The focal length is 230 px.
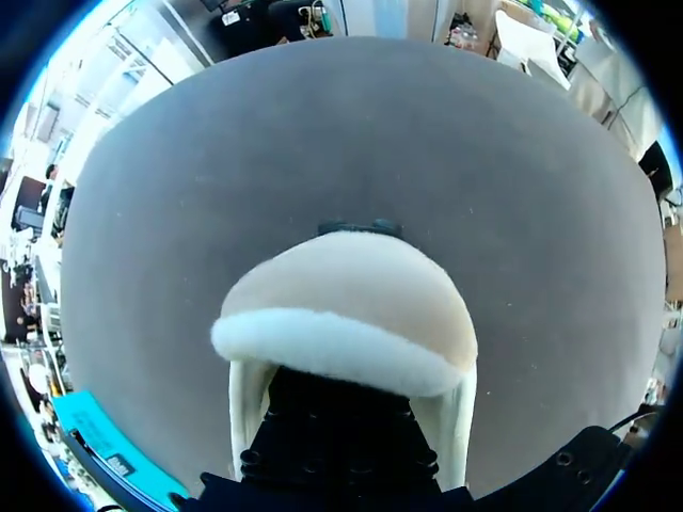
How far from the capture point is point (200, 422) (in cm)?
14.5

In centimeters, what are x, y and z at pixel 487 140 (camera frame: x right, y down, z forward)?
(12.5, -10.3, 14.1)

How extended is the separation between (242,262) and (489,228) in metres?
0.180

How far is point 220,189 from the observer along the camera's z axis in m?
0.166

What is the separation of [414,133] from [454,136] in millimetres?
34

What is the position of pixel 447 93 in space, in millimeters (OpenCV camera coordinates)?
(102, -159, 151)

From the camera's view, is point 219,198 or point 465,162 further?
point 219,198

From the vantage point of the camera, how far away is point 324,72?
0.170 m

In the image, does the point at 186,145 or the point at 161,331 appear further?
the point at 186,145

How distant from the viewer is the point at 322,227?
0.489 ft

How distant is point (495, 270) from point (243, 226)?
0.186m

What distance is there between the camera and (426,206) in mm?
142

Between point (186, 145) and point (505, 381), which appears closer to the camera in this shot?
point (505, 381)

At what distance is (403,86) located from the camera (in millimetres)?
157

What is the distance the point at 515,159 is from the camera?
136 mm

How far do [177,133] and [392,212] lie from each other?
0.268 metres

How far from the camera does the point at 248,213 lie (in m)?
0.159
